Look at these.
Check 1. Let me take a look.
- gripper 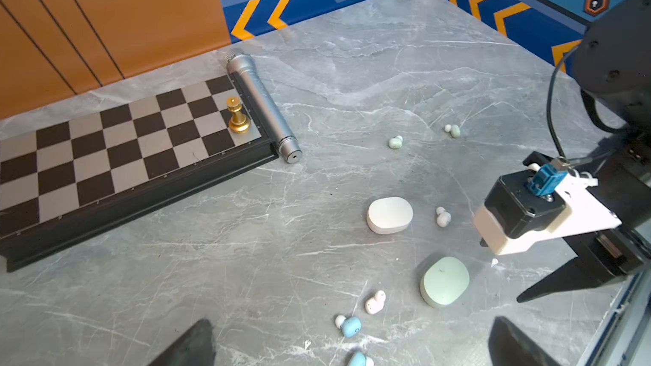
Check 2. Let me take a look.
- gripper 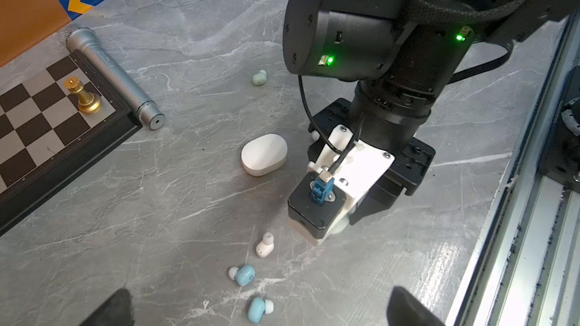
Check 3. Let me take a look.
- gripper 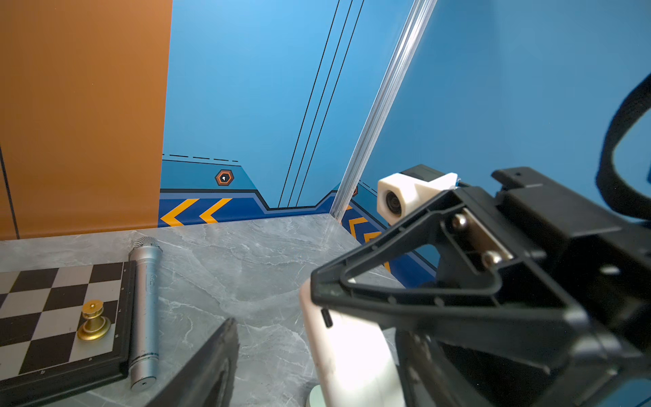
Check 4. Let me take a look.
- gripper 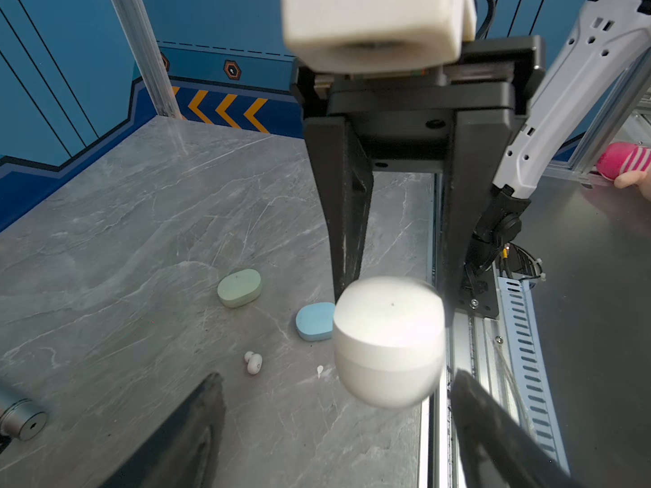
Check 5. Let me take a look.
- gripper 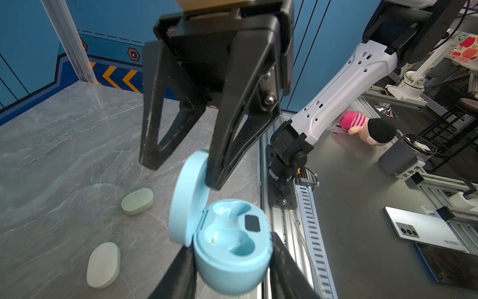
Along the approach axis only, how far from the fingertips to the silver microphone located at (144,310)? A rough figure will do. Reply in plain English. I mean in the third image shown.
Along where the gripper points, the separation between its tips and the silver microphone located at (144,310) is 168 mm.

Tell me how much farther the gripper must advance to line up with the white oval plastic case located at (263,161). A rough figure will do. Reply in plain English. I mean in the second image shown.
The white oval plastic case located at (263,161) lies ahead of the gripper tips, along the gripper axis, by 232 mm.

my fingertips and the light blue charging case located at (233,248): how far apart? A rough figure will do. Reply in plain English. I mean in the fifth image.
Measured at the fingertips, my distance to the light blue charging case located at (233,248) is 15 mm.

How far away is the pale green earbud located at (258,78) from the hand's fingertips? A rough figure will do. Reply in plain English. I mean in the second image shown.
From the end effector fingertips to the pale green earbud located at (258,78) it is 353 mm.

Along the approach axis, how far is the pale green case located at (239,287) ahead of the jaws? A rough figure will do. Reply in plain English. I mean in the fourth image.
Looking down the gripper's axis, the fingertips are behind the pale green case located at (239,287) by 271 mm.

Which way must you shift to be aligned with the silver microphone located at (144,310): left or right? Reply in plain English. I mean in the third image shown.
In the photo, the silver microphone located at (144,310) is found to the left of the gripper.

